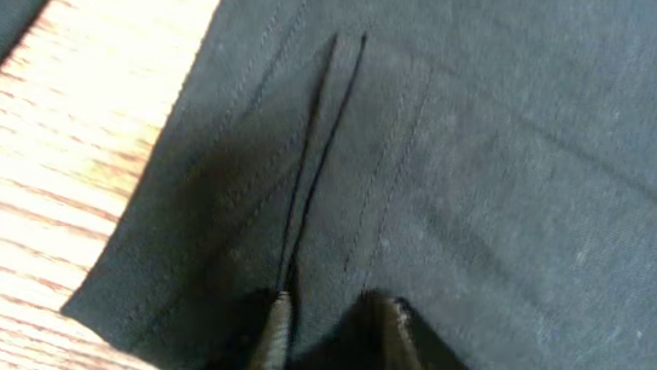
Can you estimate how far the spot at (168, 188) is from the spot at (180, 292) in mm? -> 28 mm
How far back from the lens is the spot at (364, 237) in mm? -> 108 mm
whether the stitched hem at (390, 161) is farther from the viewer than the spot at (388, 337) -> yes
How much distance separates the camera from the spot at (465, 7) in mm? -> 116 mm
